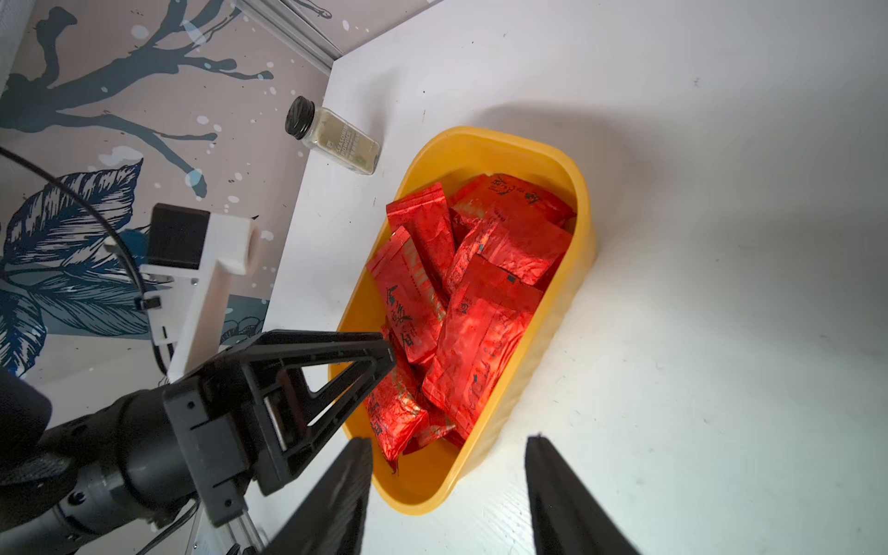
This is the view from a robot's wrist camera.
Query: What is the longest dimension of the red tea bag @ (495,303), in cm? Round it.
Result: Looks like 11 centimeters.
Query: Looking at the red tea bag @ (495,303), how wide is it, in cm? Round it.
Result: Somewhere near 5 centimeters.
